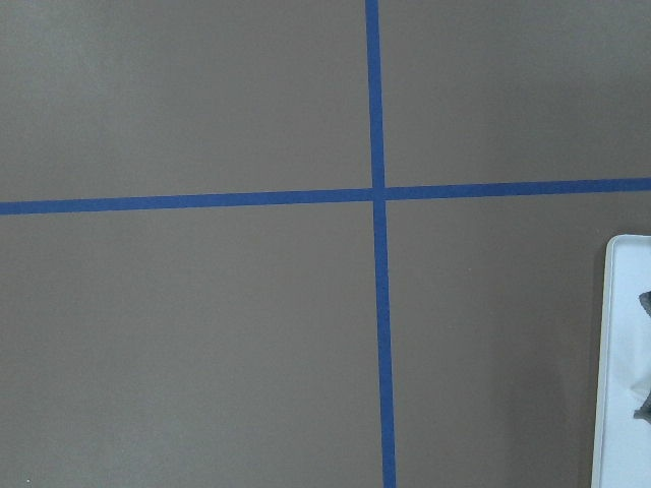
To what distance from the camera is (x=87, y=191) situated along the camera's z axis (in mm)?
375

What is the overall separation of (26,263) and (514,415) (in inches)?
15.77

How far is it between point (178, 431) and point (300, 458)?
9.8cm

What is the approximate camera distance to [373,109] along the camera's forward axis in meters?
0.369

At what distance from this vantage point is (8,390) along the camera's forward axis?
1.232 ft

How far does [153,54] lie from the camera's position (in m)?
0.374

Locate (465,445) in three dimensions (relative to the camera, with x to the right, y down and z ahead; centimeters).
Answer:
(10.8, 15.4, 36.5)

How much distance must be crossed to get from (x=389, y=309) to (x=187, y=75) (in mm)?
243

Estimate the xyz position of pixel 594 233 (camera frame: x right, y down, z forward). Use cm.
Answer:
(20.7, -1.0, 36.4)

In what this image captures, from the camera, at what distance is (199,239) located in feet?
1.221

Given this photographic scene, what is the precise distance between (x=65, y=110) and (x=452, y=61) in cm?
30.7

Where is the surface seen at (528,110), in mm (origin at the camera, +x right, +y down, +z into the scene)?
(157, -106, 366)

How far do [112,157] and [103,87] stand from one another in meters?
0.056

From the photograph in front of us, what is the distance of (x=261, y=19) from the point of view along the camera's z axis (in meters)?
0.372

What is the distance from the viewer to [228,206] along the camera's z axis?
372 millimetres

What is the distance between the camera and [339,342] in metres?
0.369

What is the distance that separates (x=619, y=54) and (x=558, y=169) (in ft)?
0.333

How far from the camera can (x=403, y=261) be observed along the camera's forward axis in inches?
14.48
